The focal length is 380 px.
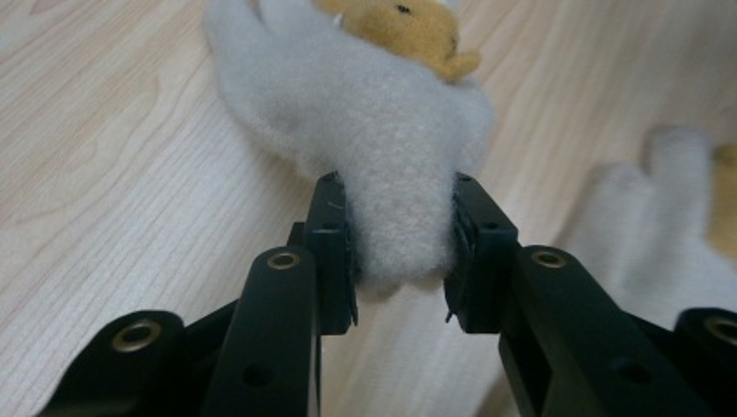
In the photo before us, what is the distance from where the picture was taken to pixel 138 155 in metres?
0.152

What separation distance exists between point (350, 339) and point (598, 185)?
132mm

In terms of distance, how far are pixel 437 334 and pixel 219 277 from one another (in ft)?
0.283

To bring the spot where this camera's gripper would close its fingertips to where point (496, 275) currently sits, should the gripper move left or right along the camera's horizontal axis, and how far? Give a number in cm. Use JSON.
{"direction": "right", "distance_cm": 1.8}

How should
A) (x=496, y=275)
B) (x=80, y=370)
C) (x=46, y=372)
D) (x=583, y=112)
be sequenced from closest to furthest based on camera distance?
1. (x=80, y=370)
2. (x=496, y=275)
3. (x=46, y=372)
4. (x=583, y=112)

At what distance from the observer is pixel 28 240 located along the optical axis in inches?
5.46

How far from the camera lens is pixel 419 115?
0.093 m

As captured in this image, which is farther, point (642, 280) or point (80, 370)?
point (642, 280)

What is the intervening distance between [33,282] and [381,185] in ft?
0.449

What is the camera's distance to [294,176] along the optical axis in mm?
156

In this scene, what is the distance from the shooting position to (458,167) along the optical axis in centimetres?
10.5

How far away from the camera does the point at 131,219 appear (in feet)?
0.475

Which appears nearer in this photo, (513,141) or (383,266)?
(383,266)

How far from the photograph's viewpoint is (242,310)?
63 mm

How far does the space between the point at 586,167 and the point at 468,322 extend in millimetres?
126

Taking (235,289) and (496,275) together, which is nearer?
(496,275)

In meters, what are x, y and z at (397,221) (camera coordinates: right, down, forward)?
(0.007, 0.003, 0.085)

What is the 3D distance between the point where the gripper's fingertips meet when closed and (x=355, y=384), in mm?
66

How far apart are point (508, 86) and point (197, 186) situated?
14.9cm

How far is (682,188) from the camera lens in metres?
0.159

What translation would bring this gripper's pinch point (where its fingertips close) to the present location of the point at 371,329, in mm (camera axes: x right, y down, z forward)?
(-9, 40, 32)

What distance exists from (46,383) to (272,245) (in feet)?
0.287

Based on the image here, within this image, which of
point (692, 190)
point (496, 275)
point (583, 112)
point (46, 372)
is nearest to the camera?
point (496, 275)

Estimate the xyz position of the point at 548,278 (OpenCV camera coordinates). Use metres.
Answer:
(0.034, 0.013, 0.070)

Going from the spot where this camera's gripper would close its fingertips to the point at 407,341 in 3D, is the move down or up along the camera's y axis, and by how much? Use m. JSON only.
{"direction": "down", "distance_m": 0.045}

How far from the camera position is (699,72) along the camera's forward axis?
0.646 feet

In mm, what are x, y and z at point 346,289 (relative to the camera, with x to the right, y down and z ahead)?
(-4, 18, 84)
